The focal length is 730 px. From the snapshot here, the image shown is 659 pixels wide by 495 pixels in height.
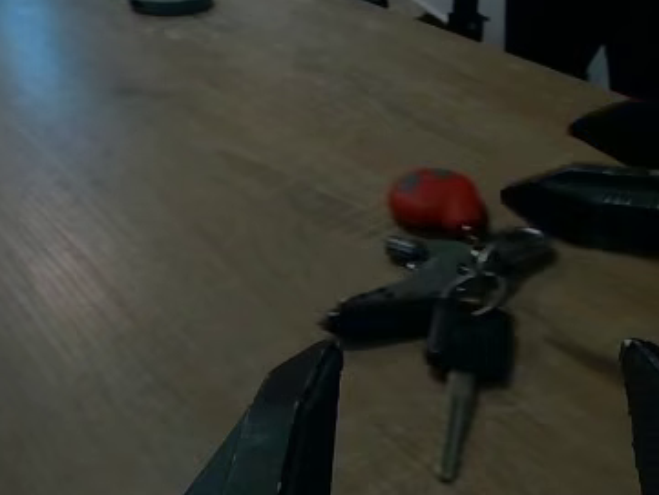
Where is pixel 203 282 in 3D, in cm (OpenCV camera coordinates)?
(-5.0, 1.4, 30.5)

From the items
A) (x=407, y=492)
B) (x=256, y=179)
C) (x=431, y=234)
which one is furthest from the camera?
(x=256, y=179)

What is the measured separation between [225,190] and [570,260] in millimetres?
171

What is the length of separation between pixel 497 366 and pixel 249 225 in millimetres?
141

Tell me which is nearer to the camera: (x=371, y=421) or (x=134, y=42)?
(x=371, y=421)

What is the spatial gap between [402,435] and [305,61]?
0.357 meters

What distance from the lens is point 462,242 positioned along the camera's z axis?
0.324 m

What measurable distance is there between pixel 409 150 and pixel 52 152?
0.191 meters

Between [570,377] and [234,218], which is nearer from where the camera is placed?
[570,377]

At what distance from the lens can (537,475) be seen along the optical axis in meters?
0.214

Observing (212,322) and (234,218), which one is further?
(234,218)

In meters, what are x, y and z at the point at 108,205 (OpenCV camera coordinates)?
(-0.103, -0.020, 0.359)

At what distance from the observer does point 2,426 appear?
9.53 inches

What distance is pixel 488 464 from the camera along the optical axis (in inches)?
8.62

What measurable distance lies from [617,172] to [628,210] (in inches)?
0.67

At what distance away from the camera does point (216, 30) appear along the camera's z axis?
23.04 inches

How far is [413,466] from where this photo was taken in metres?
0.220

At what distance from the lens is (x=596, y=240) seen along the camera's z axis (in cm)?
23.0

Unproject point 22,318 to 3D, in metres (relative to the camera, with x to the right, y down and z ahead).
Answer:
(-0.114, 0.027, 0.288)

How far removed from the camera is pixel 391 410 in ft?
0.790

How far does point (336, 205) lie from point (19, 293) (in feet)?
0.469

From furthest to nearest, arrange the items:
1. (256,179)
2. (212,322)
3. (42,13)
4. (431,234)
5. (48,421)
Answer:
(42,13)
(256,179)
(431,234)
(212,322)
(48,421)

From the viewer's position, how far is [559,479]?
212mm
